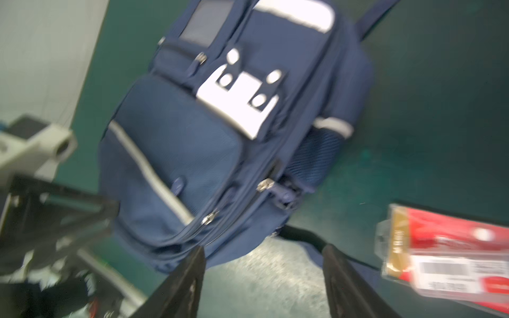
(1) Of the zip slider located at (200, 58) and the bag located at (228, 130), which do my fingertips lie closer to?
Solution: the bag
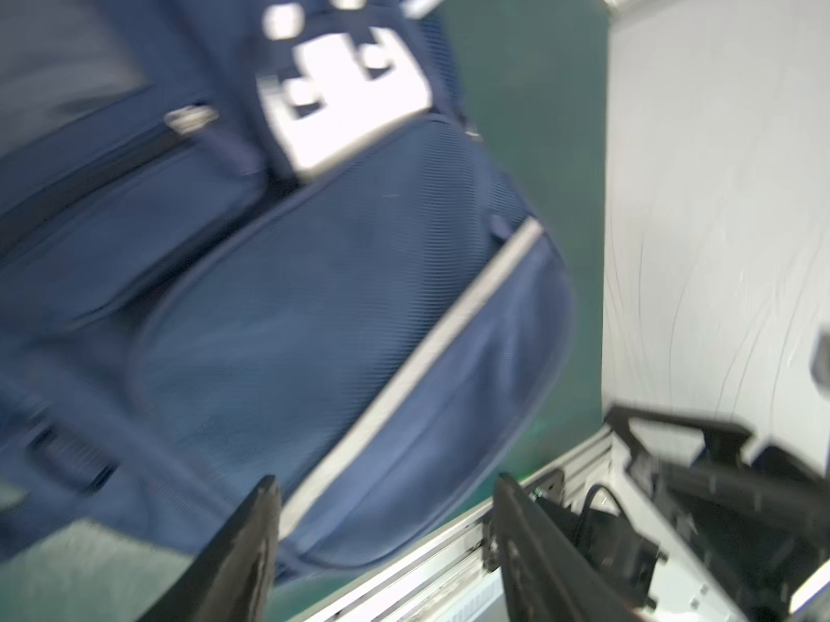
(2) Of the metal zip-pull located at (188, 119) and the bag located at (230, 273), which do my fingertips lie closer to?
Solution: the bag
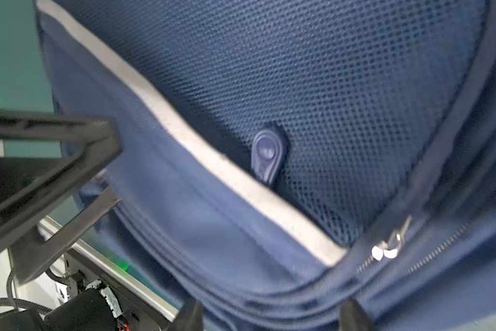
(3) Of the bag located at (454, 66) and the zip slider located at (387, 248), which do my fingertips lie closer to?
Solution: the zip slider
